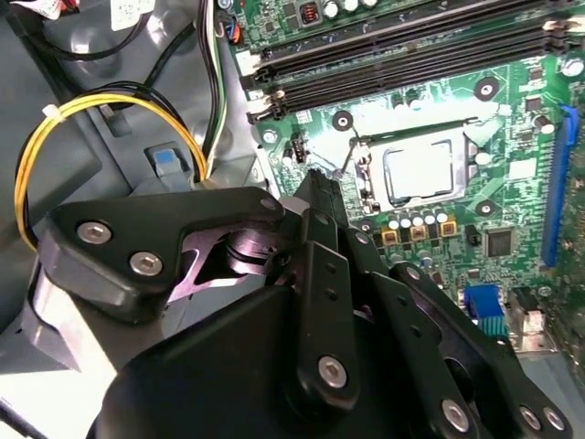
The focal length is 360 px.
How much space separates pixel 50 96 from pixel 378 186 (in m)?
0.201

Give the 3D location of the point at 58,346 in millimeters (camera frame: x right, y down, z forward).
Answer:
(-52, 29, 80)

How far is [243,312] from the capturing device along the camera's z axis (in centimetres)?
7.7

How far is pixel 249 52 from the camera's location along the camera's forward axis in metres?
0.189

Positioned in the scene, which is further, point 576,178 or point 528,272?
point 528,272

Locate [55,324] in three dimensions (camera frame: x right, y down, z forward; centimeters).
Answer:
(-4.9, 2.2, 7.5)

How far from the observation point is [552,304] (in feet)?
0.794

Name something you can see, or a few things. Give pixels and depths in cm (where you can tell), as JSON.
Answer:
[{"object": "yellow cable", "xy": [37, 139]}, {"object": "cpu", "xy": [420, 173], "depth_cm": 21.1}, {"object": "green motherboard", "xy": [512, 120], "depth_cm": 19.4}]

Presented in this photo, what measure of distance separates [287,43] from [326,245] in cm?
12.1

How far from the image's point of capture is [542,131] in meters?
0.183

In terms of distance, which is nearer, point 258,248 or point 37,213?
point 258,248

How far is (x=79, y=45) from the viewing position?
8.22 inches

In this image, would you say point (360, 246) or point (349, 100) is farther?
point (349, 100)

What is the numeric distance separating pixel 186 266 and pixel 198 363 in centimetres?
3.9

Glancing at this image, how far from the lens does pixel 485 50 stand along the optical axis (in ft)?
0.566

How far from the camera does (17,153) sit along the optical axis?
0.182 metres

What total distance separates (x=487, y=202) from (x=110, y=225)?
0.713 feet

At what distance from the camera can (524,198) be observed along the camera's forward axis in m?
0.219
